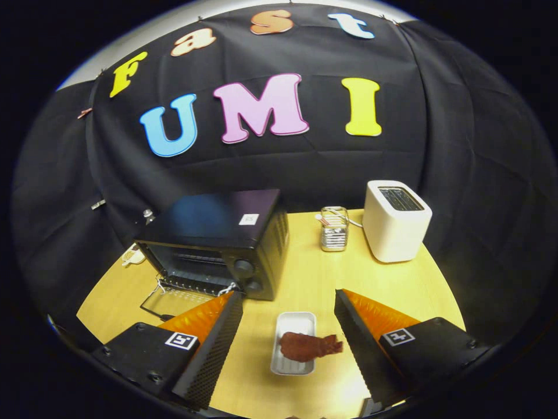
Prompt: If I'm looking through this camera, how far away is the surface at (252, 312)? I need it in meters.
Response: 0.342

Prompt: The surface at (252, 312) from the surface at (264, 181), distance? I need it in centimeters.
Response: 61.2

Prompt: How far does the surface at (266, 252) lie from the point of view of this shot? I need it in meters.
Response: 0.327

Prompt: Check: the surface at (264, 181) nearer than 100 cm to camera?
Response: Yep

